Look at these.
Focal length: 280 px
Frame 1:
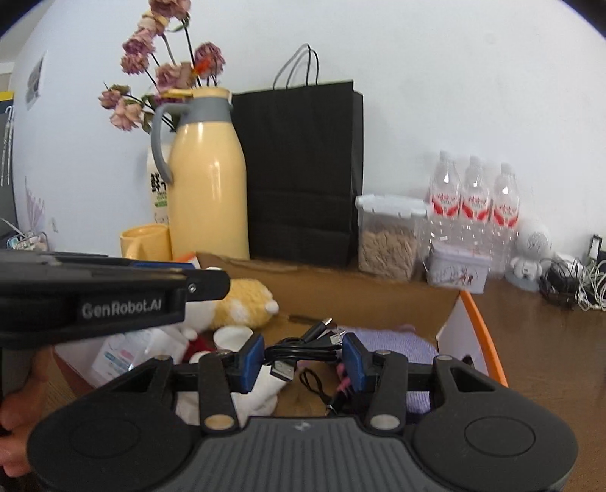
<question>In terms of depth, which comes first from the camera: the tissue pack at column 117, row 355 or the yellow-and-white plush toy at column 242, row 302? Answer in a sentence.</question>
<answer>Weighing the tissue pack at column 117, row 355 against the yellow-and-white plush toy at column 242, row 302 for camera distance, the nearer is the tissue pack.</answer>
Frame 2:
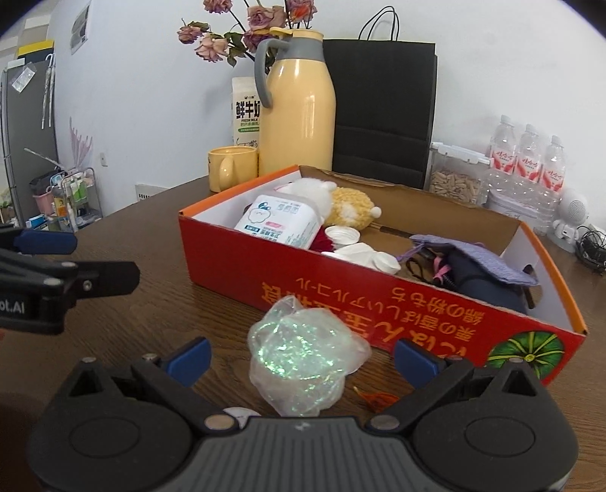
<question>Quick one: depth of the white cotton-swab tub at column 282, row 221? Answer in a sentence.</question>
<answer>In camera coordinates, the white cotton-swab tub at column 282, row 221 has a depth of 228mm.</answer>
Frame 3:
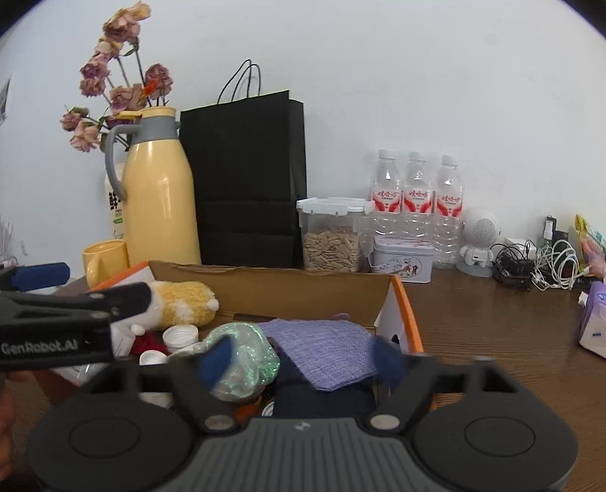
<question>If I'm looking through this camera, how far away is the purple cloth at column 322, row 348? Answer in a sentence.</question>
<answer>Measured from the camera, the purple cloth at column 322, row 348 is 203mm away.</answer>
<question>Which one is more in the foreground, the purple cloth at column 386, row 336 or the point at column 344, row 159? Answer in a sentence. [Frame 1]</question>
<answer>Of the purple cloth at column 386, row 336 and the point at column 344, row 159, nearest the camera position is the purple cloth at column 386, row 336.</answer>
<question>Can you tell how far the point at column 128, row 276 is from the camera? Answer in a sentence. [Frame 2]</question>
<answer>The distance from the camera to the point at column 128, row 276 is 131mm.</answer>
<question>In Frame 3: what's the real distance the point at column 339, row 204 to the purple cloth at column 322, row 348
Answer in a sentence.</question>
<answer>The estimated distance from the purple cloth at column 322, row 348 to the point at column 339, row 204 is 290mm.</answer>
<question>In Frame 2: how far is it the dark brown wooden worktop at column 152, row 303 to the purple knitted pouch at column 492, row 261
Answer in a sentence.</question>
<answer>The Euclidean distance from the dark brown wooden worktop at column 152, row 303 to the purple knitted pouch at column 492, row 261 measures 307mm.</answer>
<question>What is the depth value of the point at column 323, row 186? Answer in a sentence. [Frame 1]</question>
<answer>The depth of the point at column 323, row 186 is 459mm.</answer>
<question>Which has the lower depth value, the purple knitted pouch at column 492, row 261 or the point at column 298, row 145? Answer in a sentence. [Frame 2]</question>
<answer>For the purple knitted pouch at column 492, row 261 versus the point at column 298, row 145, closer to the camera is the purple knitted pouch at column 492, row 261.</answer>
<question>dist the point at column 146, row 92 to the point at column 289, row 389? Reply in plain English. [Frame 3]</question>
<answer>Straight-line distance, the point at column 146, row 92 to the point at column 289, row 389: 490mm.</answer>
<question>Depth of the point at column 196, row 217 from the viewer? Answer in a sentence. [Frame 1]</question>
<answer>The depth of the point at column 196, row 217 is 403mm.</answer>
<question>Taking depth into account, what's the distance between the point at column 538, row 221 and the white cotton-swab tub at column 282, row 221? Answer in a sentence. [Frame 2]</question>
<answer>Measured point to point, the point at column 538, row 221 and the white cotton-swab tub at column 282, row 221 are 560mm apart.</answer>
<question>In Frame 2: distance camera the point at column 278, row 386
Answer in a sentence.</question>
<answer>The point at column 278, row 386 appears at a camera distance of 115mm.</answer>
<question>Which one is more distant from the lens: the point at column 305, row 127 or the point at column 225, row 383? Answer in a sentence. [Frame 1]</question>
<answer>For the point at column 305, row 127 versus the point at column 225, row 383, the deeper object is the point at column 305, row 127.</answer>
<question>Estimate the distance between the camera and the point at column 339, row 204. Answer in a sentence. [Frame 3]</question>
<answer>Measured from the camera, the point at column 339, row 204 is 437mm away.</answer>
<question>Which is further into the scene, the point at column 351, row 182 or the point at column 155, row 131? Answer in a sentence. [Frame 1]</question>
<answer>In terms of distance to the camera, between the point at column 351, row 182 and the point at column 155, row 131 the larger belongs to the point at column 351, row 182.</answer>
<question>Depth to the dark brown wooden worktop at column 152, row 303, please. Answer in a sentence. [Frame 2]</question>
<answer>The image puts the dark brown wooden worktop at column 152, row 303 at a depth of 230mm.</answer>
